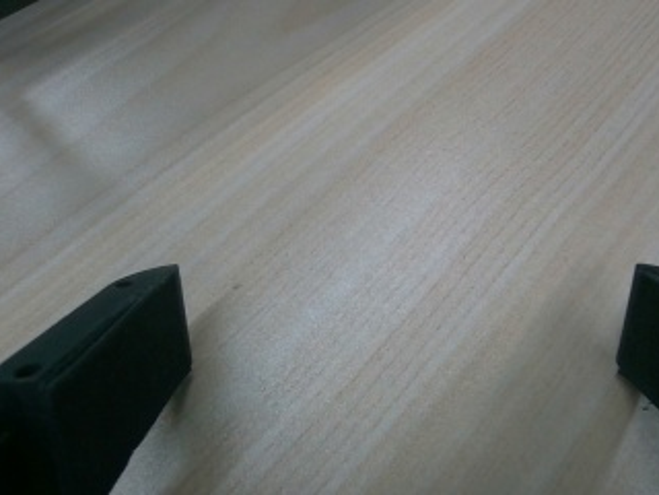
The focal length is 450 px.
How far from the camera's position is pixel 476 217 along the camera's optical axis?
120mm

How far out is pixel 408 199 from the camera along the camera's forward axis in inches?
4.89

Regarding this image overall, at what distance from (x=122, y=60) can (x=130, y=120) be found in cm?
2.9

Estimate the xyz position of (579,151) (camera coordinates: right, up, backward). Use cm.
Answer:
(7.5, 2.9, -12.7)

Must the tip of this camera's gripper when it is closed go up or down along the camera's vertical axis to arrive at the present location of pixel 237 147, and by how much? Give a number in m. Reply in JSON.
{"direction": "up", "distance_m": 0.038}

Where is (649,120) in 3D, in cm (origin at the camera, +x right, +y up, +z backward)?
(10.0, 4.0, -13.1)

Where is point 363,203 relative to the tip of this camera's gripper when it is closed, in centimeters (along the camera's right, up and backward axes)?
(-0.9, 2.0, -1.2)

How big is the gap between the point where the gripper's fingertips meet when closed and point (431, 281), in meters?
0.007

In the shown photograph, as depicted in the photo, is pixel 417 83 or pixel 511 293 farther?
pixel 417 83

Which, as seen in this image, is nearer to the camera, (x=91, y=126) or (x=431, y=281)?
(x=431, y=281)

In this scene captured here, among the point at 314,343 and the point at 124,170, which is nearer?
the point at 314,343

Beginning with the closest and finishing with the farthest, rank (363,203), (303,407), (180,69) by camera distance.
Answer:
(303,407) → (363,203) → (180,69)

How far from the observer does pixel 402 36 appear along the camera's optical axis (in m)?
0.15

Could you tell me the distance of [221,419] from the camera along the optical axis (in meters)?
0.10

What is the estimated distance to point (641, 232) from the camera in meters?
0.11

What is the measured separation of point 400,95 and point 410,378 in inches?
3.48

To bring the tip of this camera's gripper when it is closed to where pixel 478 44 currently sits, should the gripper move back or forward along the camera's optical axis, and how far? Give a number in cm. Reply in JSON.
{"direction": "forward", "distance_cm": 3.8}

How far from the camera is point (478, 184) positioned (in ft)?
0.41

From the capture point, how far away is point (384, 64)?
0.487ft

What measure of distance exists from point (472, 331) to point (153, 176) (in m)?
0.10

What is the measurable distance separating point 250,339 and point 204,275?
0.02 m

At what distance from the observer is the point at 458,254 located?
115 millimetres

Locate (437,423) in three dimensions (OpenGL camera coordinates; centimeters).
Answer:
(2.4, -3.9, -9.7)

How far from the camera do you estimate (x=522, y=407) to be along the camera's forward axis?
9.7 cm

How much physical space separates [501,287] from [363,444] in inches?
1.99

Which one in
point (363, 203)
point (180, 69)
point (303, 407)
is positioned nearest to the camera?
point (303, 407)

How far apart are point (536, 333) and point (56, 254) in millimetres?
120
